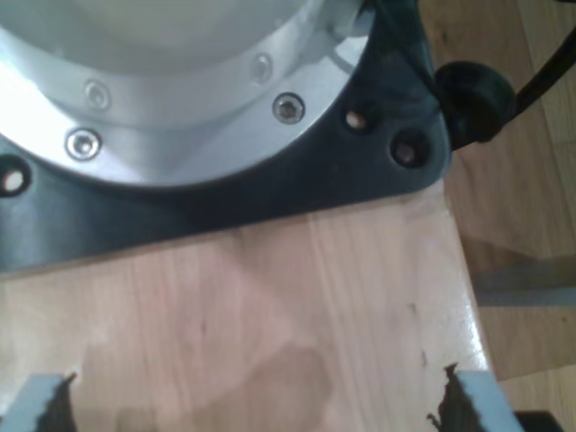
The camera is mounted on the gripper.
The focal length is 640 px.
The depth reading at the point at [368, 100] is 7.4 inches.
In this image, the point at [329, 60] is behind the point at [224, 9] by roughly 2.1 inches.
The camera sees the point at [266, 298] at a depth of 7.1 inches.
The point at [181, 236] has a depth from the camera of 6.9 inches.
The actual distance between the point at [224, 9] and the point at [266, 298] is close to 3.4 inches.
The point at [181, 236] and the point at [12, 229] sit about 1.8 inches from each other.
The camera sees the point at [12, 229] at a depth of 6.7 inches.
